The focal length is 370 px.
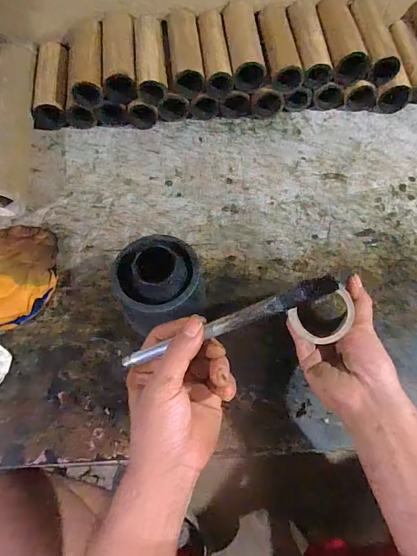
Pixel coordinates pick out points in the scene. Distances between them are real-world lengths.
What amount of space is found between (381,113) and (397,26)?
18.6 centimetres

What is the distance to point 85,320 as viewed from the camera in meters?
0.498

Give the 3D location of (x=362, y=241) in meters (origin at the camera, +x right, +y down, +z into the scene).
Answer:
(0.231, -0.055, 0.554)

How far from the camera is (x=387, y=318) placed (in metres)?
0.503

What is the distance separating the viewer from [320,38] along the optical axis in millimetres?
621

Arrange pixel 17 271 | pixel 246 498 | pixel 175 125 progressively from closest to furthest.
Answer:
1. pixel 17 271
2. pixel 175 125
3. pixel 246 498

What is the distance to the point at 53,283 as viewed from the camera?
521 millimetres

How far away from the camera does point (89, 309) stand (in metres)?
0.506

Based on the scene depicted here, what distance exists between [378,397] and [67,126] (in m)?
0.665

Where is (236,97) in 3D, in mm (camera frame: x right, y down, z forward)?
(49, -318, 647)

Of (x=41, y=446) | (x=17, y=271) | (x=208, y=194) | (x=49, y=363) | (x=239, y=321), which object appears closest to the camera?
(x=239, y=321)

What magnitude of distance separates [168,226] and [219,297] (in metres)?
0.146

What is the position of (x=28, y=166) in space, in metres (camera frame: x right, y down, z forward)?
(-0.302, -0.188, 0.618)

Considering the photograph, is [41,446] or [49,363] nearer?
[41,446]

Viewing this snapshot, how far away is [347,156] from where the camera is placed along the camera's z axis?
62.8 centimetres

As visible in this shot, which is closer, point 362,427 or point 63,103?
point 362,427

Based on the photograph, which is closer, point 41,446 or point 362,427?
point 362,427

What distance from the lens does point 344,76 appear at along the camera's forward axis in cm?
62.3

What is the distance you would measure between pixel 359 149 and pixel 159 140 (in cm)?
35.0

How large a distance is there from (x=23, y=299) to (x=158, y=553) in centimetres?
36.0

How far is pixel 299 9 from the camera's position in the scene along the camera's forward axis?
2.187ft

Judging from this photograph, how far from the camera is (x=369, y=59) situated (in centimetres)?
60.4
